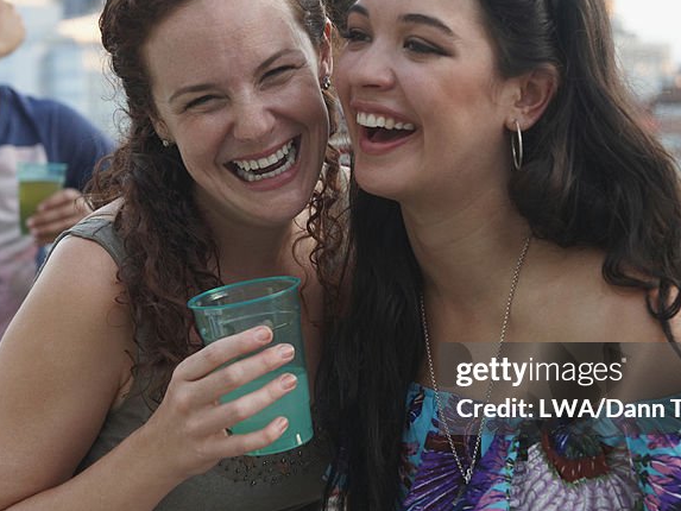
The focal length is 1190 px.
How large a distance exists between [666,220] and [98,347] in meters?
0.71

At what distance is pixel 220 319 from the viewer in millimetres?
1275

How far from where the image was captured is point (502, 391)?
1513mm

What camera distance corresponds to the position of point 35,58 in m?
18.3

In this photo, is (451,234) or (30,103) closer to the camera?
(451,234)

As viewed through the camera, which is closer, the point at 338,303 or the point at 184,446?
the point at 184,446

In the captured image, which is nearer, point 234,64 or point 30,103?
point 234,64

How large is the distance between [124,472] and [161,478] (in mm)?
50

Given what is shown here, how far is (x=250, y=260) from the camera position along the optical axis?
163cm

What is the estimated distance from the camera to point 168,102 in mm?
1479

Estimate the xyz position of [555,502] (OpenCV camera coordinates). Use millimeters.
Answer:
(254, 291, 1411)

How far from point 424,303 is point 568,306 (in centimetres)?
22

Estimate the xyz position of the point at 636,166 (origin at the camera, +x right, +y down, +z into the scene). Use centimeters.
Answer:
(36, -11, 146)

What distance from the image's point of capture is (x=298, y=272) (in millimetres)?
1692

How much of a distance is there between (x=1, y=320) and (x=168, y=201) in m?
1.16

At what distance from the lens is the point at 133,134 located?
1.60m

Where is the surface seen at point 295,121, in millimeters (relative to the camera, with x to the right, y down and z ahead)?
(-56, -167, 1486)

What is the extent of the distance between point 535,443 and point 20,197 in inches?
55.3

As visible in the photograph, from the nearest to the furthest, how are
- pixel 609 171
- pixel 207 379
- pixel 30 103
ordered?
1. pixel 207 379
2. pixel 609 171
3. pixel 30 103

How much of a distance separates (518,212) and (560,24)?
0.23 m

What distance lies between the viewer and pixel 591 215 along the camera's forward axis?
146 centimetres

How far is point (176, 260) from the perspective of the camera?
1.49 m

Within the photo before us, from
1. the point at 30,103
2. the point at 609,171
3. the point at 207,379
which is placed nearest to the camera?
the point at 207,379
